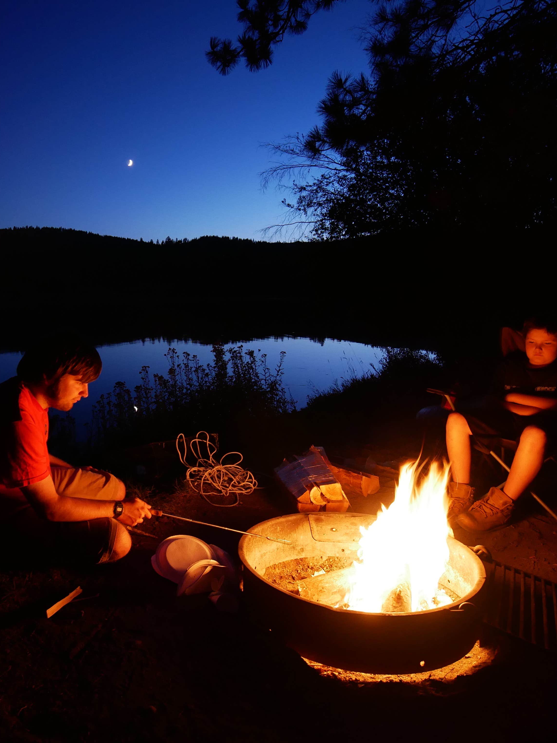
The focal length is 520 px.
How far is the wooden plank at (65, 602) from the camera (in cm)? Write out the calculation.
Opposite edges: (46, 616), (81, 587)
Actual size ≈ 21.5 cm
Size in the image = sqrt((81 - 46)^2 + (616 - 587)^2) = 45 px
Distance from the camera = focal length * actual size / size in the image = 520 * 21.5 / 45 = 248.4 cm
